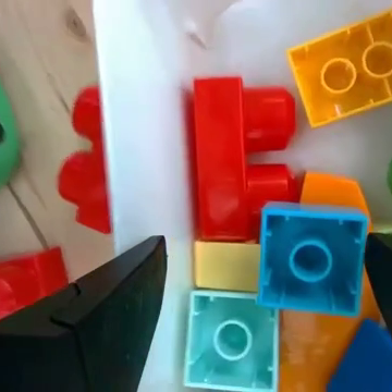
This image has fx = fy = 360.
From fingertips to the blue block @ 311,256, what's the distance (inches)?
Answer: 0.6 inches
